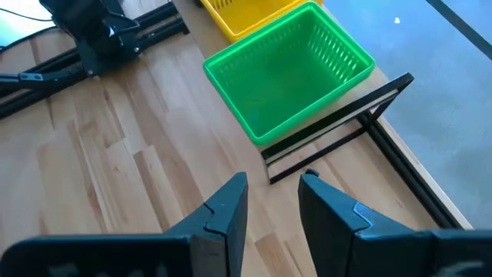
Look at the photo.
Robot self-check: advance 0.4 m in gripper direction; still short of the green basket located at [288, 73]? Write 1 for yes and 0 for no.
0
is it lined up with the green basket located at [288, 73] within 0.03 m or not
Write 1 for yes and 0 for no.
0
